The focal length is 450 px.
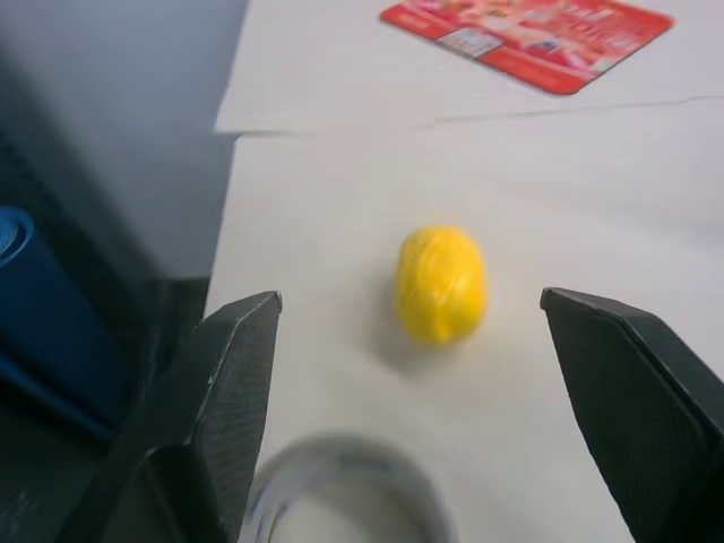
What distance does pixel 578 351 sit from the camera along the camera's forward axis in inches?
3.44

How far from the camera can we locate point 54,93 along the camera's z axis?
0.811 m

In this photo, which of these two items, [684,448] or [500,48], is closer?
[684,448]

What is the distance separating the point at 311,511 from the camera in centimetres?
19.8

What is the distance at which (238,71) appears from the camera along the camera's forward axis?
49.0 cm

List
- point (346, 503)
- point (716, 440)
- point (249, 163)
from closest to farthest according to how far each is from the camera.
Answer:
point (716, 440)
point (346, 503)
point (249, 163)

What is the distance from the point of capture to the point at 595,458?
0.264ft

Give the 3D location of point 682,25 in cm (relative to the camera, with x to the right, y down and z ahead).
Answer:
(34.7, -26.8, 47.7)

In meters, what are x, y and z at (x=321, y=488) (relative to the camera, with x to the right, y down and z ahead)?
(-0.018, 0.098, 0.203)

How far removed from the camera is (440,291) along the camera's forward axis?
0.734ft

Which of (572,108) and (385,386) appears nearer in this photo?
(385,386)

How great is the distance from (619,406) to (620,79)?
1.486 ft

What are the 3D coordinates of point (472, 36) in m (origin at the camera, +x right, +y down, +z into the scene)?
(0.124, -0.265, 0.496)

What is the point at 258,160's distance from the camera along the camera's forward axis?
1.255ft

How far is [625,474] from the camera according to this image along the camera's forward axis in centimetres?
7.2

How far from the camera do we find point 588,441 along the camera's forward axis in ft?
0.271

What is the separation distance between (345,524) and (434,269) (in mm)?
126

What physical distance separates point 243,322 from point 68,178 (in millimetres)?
1051

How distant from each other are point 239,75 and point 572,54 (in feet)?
1.157

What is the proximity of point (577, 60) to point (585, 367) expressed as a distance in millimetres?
468

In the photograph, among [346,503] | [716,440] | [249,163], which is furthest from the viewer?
[249,163]

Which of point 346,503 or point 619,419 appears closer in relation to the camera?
point 619,419

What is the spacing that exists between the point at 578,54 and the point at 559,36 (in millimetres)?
44
